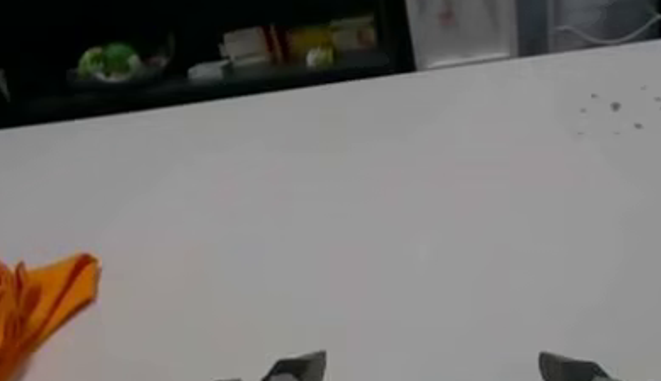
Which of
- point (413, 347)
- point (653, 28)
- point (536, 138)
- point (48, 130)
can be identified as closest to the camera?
point (413, 347)

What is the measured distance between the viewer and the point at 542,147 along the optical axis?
451 millimetres

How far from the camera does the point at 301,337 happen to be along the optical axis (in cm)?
33.5

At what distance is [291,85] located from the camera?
2174 mm

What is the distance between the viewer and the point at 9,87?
2193 mm

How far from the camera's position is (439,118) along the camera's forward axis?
0.544 meters

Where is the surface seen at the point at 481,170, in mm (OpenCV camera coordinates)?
(123, -16, 443)

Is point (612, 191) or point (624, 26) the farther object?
point (624, 26)

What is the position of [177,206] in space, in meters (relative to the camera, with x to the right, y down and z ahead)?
(-0.133, 0.015, 0.517)

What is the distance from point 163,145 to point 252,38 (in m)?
1.418

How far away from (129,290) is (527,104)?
38.4cm

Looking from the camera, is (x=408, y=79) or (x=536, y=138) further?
(x=408, y=79)

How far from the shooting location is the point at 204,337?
35.9 cm

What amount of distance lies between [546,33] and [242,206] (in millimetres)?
1657

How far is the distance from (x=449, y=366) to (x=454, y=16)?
56.52 inches

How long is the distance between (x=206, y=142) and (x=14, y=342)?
29.5 centimetres

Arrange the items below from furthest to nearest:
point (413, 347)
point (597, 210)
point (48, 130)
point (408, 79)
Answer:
1. point (48, 130)
2. point (408, 79)
3. point (597, 210)
4. point (413, 347)

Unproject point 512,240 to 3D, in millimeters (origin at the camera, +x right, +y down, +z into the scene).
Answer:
(122, 33, 360)

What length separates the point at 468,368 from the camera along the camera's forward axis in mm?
283

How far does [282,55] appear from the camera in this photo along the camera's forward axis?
1997 millimetres

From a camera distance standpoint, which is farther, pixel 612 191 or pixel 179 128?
pixel 179 128

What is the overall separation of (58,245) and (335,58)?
56.64 inches

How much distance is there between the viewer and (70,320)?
41.1cm
